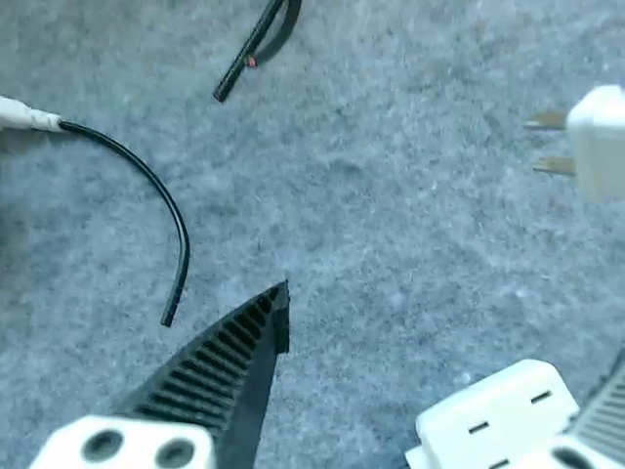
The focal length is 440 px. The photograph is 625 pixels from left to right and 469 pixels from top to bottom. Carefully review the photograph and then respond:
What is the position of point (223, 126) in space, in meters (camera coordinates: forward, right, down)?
(0.201, -0.041, -0.049)

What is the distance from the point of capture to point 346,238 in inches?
7.03

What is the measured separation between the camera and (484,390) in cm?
14.6

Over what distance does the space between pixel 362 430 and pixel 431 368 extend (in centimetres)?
3.4

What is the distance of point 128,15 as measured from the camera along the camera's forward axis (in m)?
0.227

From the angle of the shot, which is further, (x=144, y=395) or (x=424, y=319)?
(x=424, y=319)

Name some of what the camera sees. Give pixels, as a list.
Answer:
- held plug (598,137)
- loose cord (173,206)

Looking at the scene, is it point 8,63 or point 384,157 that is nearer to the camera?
point 384,157

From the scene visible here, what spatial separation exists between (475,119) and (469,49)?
32mm

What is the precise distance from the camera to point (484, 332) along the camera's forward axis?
6.32 inches

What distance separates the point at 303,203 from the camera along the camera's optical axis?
186mm

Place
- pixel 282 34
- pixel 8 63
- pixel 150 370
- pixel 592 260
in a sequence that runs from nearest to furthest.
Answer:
pixel 592 260 < pixel 150 370 < pixel 282 34 < pixel 8 63

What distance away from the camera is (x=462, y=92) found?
0.182m

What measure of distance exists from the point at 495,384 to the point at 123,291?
0.499 ft

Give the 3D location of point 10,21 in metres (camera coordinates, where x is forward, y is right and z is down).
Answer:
(0.244, -0.169, -0.119)

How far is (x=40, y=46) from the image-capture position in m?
0.235

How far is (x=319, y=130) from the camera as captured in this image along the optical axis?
0.191 m

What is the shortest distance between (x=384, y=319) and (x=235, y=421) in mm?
93
